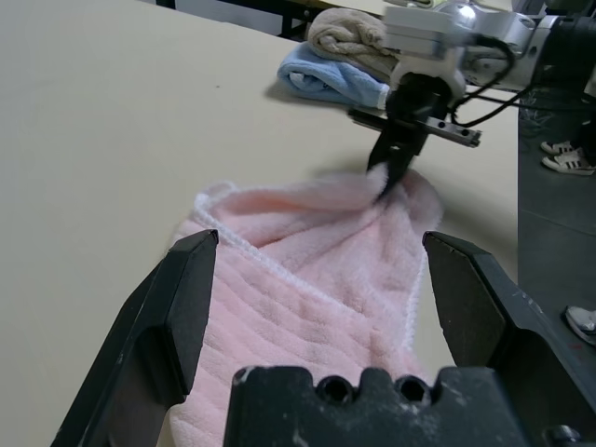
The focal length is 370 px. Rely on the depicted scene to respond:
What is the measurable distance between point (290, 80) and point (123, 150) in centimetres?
25.2

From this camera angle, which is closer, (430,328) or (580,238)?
(430,328)

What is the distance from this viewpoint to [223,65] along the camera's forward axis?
0.597m

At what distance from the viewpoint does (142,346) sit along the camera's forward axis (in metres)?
0.077

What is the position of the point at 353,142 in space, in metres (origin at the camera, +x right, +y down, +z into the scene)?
(0.072, -0.100, 0.443)

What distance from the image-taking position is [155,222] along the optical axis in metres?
0.311

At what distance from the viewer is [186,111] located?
0.466m

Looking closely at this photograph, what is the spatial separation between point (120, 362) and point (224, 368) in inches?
6.26

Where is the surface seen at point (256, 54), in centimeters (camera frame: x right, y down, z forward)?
(-6.6, -30.4, 65.0)

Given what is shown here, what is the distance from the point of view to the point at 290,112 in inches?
19.34

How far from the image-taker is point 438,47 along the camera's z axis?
0.288 metres

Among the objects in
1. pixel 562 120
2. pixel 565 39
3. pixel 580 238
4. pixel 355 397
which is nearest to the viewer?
pixel 355 397

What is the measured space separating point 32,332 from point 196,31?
0.666 meters

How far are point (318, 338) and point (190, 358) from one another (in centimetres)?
15.5

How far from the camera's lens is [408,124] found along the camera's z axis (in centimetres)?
32.1

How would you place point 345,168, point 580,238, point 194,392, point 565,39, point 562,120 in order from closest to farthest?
1. point 194,392
2. point 565,39
3. point 345,168
4. point 580,238
5. point 562,120

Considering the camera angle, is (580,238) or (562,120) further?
(562,120)

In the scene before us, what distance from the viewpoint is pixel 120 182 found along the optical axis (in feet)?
1.137

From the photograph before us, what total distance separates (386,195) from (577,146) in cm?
228.2

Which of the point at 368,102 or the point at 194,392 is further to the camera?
the point at 368,102

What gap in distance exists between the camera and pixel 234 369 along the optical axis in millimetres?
217

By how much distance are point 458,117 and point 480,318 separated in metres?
0.520

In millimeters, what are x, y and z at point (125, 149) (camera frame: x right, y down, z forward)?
(-178, -81, 389)
